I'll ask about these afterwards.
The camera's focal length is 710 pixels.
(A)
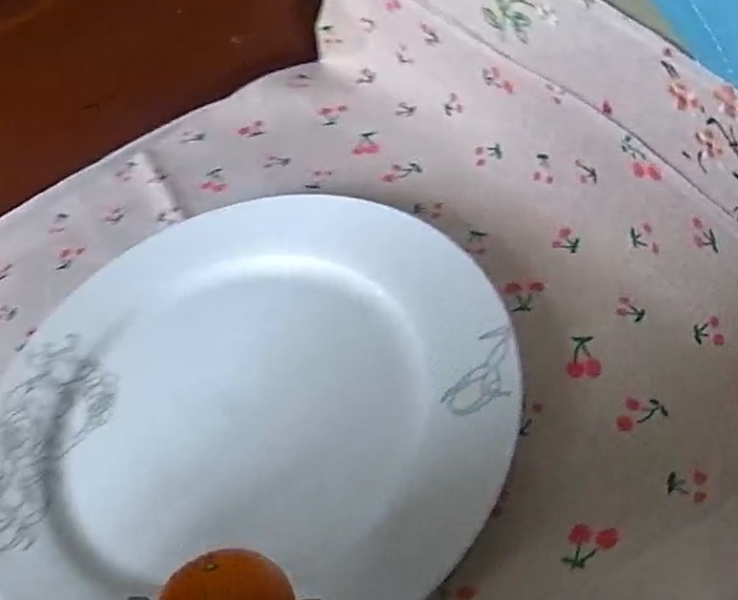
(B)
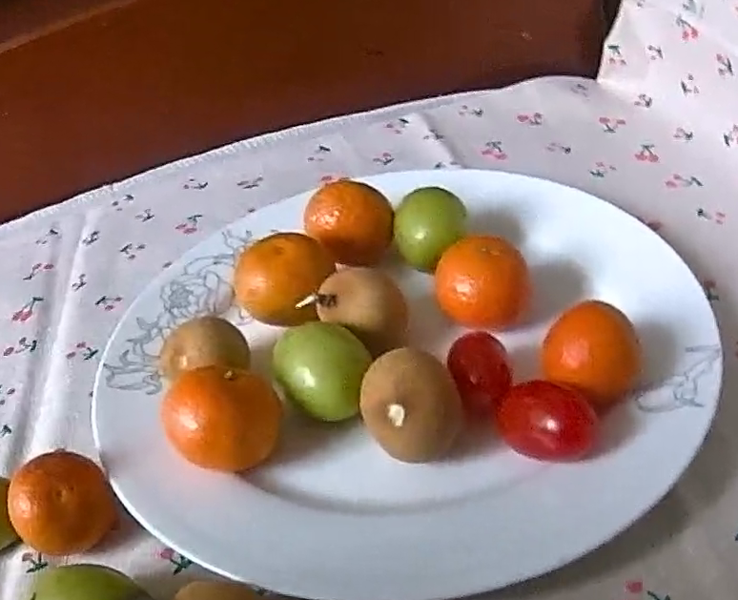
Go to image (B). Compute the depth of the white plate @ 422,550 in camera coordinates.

Approximately 16.2 cm

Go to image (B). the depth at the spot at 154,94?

Approximately 36.8 cm

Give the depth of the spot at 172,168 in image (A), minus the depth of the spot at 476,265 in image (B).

14.1 cm

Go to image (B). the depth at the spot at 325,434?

Approximately 20.5 cm

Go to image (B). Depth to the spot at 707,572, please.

Approximately 15.4 cm

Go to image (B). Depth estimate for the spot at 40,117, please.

Approximately 35.8 cm

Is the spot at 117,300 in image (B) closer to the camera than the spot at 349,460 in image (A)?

No

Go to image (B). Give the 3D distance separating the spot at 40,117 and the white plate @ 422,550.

Approximately 32.0 cm

